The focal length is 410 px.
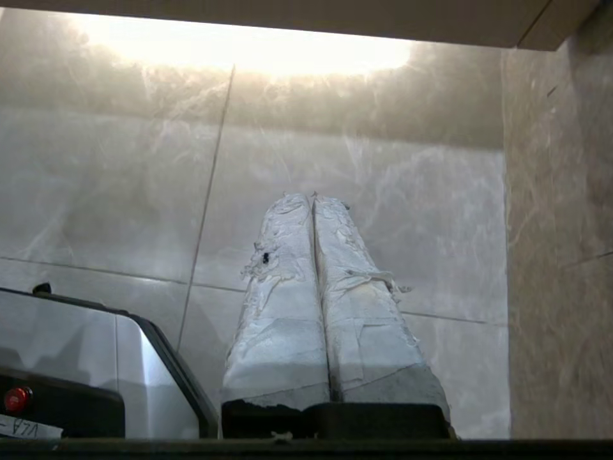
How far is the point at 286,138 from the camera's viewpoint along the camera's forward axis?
0.832 m

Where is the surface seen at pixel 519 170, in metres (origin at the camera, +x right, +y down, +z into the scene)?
(0.381, -0.106, 0.767)

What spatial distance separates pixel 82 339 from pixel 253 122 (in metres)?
0.533

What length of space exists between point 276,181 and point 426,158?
299 mm

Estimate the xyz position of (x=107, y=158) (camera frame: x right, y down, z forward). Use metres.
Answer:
(-0.404, -0.146, 0.808)

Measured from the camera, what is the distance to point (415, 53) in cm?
90.3

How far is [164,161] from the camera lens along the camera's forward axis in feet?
2.657

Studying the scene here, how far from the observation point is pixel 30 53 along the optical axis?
878 mm

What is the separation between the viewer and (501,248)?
30.57 inches

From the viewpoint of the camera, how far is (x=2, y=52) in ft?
2.874

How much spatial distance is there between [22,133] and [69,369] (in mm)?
603

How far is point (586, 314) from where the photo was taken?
1.821 ft

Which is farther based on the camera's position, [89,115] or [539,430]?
[89,115]

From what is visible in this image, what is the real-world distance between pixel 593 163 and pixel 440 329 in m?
0.339

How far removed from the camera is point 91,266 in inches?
29.30

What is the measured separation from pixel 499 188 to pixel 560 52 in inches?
9.62

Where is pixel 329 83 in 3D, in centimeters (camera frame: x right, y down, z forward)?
(4.8, -30.9, 87.4)

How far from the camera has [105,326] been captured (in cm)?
47.8

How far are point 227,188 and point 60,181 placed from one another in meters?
0.341

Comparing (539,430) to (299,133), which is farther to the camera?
(299,133)
